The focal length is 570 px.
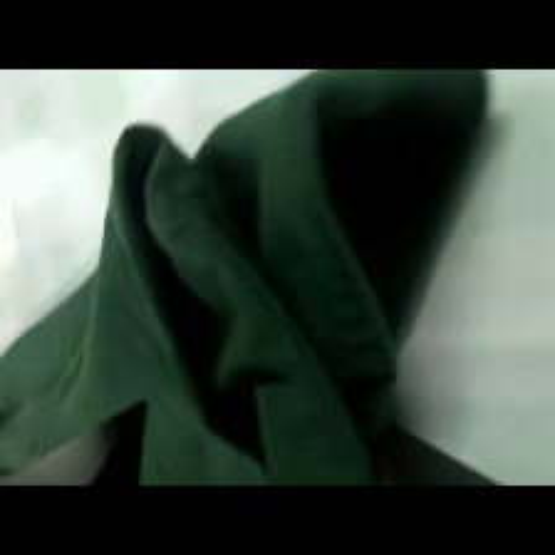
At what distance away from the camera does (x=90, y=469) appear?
0.14 meters

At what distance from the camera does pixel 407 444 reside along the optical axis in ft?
0.51

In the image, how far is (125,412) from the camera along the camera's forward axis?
0.596 ft

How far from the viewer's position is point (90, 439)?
6.21 inches

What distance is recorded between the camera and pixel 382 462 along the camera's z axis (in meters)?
0.16

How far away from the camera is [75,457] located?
0.14 m

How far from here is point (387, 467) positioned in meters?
0.15

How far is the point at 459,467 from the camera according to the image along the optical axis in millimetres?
140

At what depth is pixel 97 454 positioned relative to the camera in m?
0.15
